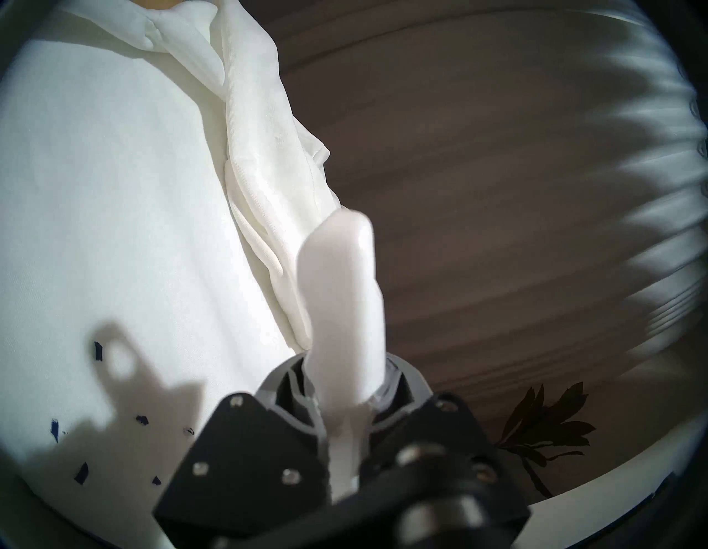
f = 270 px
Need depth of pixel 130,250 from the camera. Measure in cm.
12.6

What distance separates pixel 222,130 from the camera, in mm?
237

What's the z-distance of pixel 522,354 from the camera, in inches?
45.3

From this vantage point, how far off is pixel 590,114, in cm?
78.6

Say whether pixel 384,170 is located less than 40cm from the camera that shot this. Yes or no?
no

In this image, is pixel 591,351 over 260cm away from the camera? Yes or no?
no

